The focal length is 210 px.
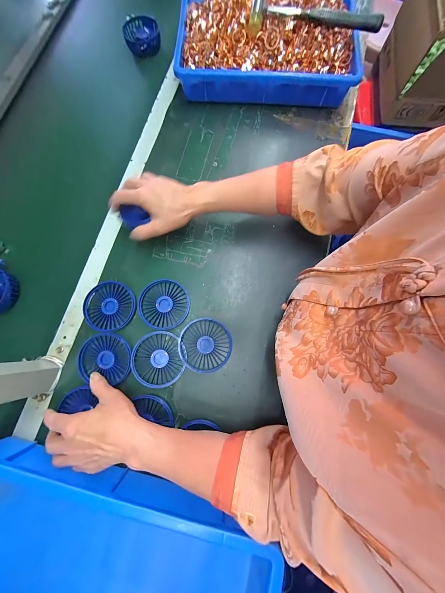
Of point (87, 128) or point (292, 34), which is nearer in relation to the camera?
point (292, 34)

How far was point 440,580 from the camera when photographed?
94 mm

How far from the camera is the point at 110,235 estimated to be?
14.92 inches

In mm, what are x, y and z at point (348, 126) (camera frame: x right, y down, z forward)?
(275, -371, 454)

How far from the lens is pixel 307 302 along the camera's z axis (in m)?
0.263

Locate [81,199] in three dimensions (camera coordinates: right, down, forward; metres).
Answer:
(-0.494, -0.341, 0.733)

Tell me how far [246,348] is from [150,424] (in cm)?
17.9

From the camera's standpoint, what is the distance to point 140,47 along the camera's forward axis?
1.656ft

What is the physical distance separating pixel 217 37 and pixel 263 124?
17.1cm

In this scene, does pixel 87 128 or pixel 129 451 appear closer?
pixel 129 451

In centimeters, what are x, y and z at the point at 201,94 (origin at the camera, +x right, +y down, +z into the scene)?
(-4.5, -42.9, 44.3)

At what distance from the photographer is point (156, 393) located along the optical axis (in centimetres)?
34.2

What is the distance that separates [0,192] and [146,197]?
25.94 inches

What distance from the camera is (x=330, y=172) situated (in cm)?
27.7

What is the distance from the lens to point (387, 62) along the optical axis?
708 millimetres

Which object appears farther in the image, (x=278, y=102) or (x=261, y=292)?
(x=278, y=102)

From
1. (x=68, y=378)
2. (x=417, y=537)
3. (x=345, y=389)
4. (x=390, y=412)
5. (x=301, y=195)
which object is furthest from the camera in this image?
(x=68, y=378)

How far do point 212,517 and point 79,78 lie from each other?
936 millimetres

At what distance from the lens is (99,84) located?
537mm

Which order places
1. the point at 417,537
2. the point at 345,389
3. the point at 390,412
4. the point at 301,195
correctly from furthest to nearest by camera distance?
the point at 301,195 > the point at 345,389 > the point at 390,412 > the point at 417,537

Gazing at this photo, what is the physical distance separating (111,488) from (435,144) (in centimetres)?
50.6

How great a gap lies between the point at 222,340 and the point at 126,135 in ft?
2.282

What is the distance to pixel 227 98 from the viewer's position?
1.463 feet
